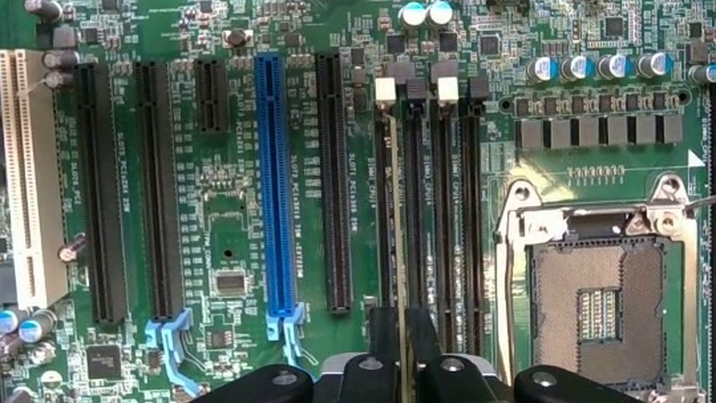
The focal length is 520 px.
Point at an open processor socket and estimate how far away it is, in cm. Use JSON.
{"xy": [598, 299], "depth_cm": 19.3}
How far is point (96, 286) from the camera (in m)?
0.182
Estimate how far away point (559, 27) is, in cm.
18.8
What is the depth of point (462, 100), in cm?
18.3
